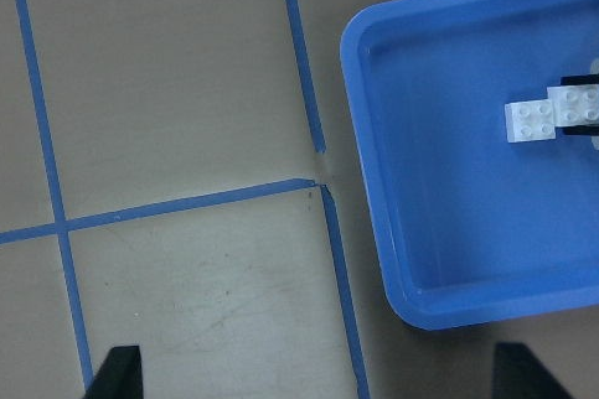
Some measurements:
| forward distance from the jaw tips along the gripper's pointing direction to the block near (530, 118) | 30.9 centimetres |
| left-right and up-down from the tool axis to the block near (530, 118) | 19.3 centimetres right and 4.6 centimetres up |
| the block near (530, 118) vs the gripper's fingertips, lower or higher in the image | higher |
